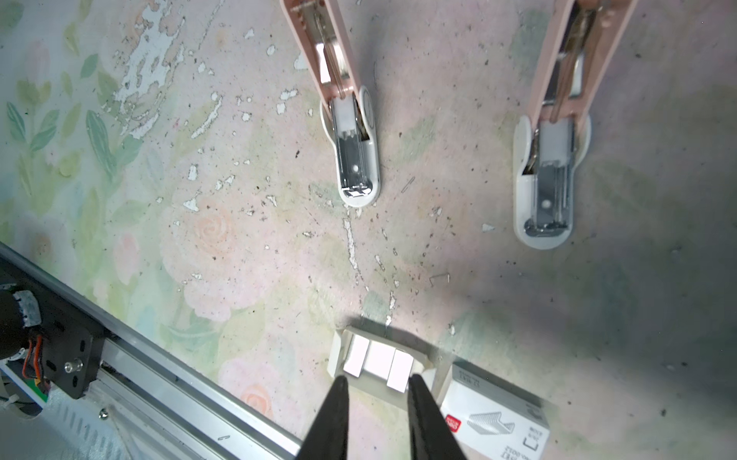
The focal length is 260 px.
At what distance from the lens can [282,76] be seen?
188mm

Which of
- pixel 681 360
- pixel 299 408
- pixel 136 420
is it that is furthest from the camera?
pixel 136 420

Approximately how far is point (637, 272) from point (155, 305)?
34.6 centimetres

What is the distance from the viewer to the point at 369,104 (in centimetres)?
16.3

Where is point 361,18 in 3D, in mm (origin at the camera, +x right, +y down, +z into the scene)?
(-9, -138, 172)

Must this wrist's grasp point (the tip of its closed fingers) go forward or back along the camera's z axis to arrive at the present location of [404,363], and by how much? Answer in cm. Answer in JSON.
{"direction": "forward", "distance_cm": 7.2}

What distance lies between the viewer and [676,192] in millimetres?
133

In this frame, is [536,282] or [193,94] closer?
[536,282]

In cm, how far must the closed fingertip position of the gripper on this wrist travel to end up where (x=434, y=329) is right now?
8.2

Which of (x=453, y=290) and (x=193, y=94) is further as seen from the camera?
(x=193, y=94)

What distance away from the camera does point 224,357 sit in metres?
0.209

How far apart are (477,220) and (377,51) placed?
0.399ft

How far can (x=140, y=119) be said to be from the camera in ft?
0.736

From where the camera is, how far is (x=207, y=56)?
204 mm

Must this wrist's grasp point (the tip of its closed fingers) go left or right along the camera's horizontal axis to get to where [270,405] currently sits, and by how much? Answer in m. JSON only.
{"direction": "left", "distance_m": 0.079}

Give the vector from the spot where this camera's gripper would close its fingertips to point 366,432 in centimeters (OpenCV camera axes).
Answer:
(-0.5, 7.5, 8.6)

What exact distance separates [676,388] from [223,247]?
0.295 meters

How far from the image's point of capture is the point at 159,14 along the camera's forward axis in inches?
8.47

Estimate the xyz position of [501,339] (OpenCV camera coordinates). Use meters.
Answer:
(0.076, 0.056, 0.156)

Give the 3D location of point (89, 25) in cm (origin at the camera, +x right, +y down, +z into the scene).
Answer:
(-25.8, -18.2, 23.6)

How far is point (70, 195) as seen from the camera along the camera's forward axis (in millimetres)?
250

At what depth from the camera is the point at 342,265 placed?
0.181 m

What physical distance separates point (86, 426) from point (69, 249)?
0.161 m

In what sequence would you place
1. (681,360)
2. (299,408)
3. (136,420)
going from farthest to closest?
(136,420) > (299,408) > (681,360)

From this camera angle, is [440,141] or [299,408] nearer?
[440,141]

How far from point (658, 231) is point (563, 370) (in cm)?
8.6

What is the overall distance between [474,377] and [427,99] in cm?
16.3
